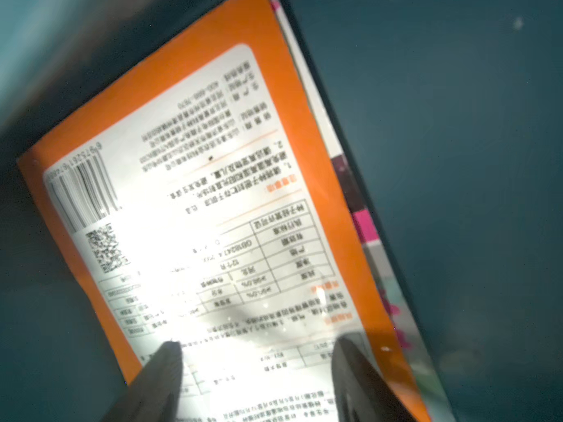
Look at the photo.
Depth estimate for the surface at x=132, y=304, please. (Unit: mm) Close to 106mm.
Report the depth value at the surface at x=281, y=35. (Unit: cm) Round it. 7cm from the camera.
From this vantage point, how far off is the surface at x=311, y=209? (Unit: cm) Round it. Depth: 8cm.
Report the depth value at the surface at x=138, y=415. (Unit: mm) 64mm, roughly.
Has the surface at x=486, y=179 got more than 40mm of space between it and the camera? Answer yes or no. yes
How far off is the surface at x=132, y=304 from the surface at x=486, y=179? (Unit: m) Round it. About 0.12m.
